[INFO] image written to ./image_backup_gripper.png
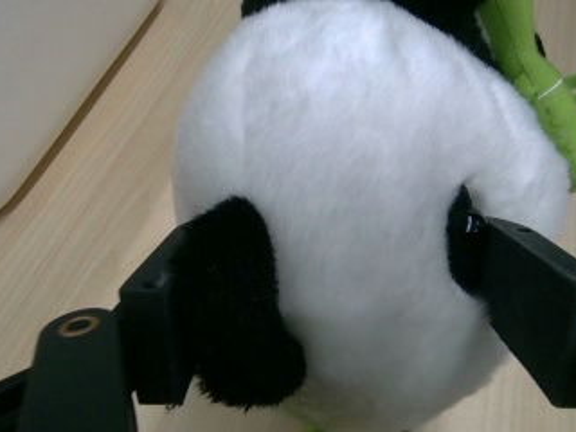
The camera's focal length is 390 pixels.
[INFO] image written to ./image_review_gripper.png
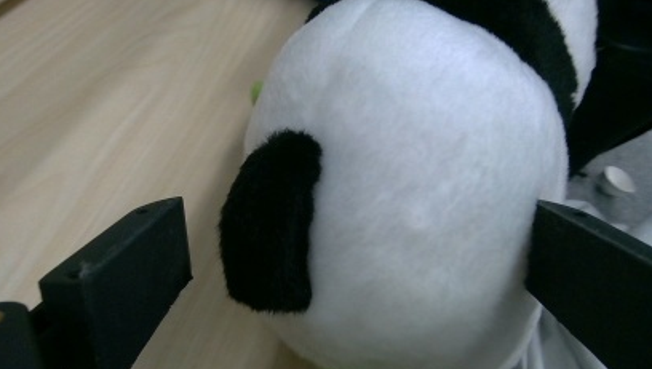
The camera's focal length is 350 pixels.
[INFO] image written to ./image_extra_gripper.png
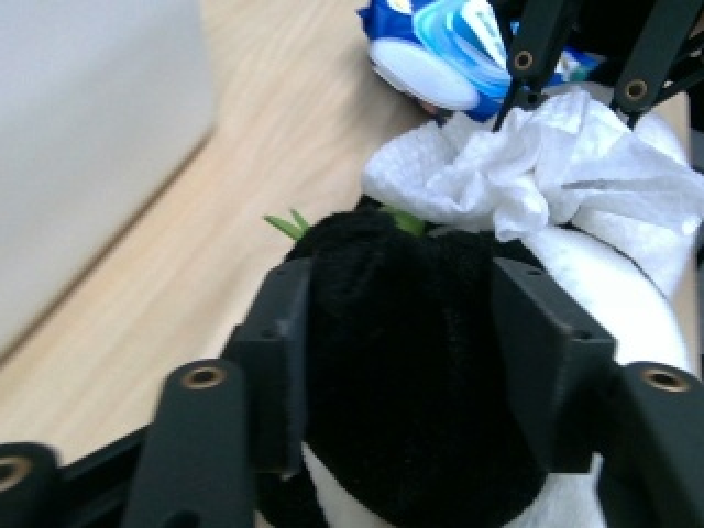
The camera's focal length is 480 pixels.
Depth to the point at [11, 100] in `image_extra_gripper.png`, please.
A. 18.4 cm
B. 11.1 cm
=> A.
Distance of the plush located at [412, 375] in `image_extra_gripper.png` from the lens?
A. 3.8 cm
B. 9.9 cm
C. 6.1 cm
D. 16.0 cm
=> B.
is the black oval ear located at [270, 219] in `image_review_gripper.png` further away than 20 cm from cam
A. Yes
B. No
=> B.
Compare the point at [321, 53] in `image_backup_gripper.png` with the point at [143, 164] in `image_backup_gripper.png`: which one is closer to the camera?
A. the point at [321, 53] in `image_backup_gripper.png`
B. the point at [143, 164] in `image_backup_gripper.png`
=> A.
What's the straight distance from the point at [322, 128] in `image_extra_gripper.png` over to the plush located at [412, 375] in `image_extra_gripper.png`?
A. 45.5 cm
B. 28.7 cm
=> B.
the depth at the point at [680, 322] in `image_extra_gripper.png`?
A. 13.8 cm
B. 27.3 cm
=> B.
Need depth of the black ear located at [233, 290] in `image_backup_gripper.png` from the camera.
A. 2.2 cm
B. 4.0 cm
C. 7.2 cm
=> C.
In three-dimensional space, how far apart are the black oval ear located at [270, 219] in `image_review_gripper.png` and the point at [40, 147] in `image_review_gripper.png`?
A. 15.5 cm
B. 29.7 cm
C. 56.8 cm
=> A.
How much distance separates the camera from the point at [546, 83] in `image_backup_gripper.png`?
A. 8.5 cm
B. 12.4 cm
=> B.
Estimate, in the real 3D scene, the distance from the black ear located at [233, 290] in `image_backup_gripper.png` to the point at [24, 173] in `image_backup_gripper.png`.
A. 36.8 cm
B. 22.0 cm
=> B.
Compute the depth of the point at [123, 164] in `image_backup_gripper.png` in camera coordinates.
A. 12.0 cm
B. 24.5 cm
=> B.
